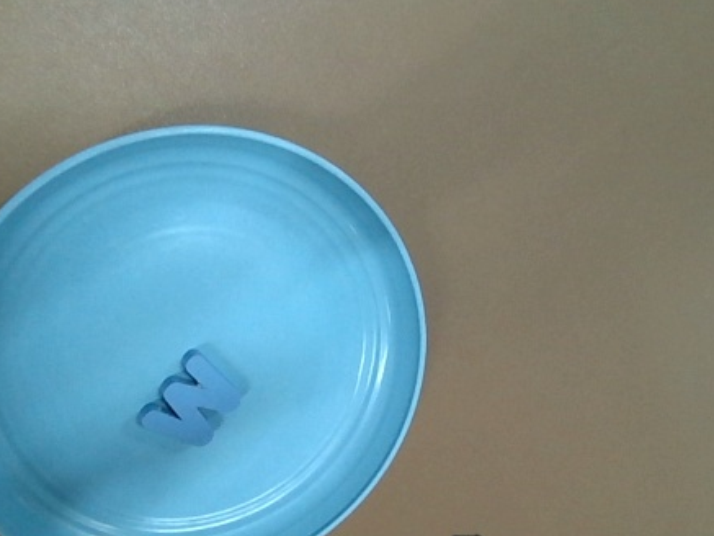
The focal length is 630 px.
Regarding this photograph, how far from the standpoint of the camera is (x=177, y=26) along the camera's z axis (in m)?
0.24

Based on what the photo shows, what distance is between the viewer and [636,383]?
1.261 ft

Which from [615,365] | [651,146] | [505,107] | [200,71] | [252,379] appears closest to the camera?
[200,71]

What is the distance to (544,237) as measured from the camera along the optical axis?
333mm

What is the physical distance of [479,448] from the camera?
13.65 inches

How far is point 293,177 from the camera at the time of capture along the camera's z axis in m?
0.26

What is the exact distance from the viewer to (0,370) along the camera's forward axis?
23.0 centimetres

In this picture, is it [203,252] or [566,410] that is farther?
[566,410]

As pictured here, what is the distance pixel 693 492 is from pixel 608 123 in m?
0.27

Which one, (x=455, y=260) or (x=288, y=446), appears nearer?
(x=288, y=446)

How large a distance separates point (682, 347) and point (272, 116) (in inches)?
11.32

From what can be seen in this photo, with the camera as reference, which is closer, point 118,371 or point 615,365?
point 118,371

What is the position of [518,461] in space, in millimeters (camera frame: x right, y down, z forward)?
(92, 111, 360)

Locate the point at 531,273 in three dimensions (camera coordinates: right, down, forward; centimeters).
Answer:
(9.0, 0.4, 33.4)

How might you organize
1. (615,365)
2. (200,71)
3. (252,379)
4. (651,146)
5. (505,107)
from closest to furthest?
(200,71), (252,379), (505,107), (651,146), (615,365)

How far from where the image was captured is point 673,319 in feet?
1.26

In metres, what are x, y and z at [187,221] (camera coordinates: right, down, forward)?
(-0.068, -0.019, 0.251)

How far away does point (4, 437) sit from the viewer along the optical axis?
0.765 feet

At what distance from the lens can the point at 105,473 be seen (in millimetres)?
257

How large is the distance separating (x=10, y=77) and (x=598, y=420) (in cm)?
34.8

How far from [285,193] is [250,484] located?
13.5 cm

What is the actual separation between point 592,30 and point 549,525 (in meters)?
0.28

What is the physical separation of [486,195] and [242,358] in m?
0.14
